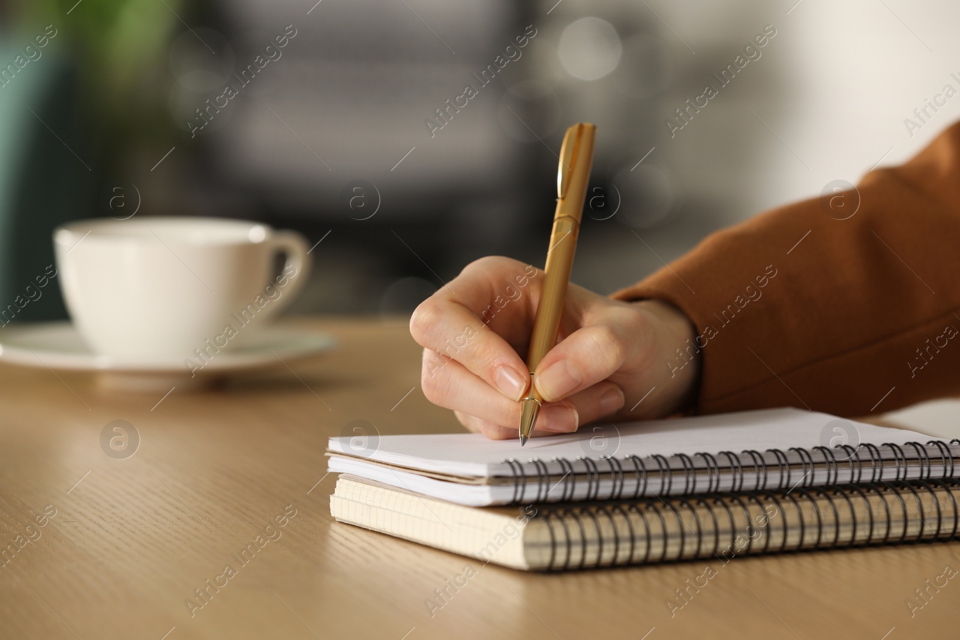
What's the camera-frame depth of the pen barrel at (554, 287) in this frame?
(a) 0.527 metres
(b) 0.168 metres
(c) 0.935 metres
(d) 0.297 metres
(a) 0.527 metres
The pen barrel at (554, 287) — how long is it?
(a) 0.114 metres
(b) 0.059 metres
(b) 0.059 metres
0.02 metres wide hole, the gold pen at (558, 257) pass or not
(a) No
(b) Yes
(b) Yes
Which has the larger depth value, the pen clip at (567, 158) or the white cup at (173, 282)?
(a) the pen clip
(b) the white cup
(b) the white cup
